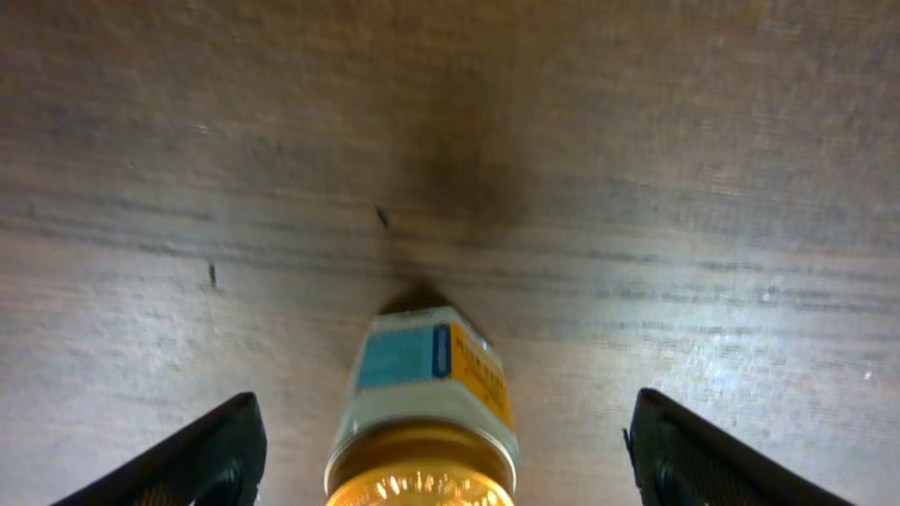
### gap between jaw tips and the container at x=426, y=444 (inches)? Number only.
0.4

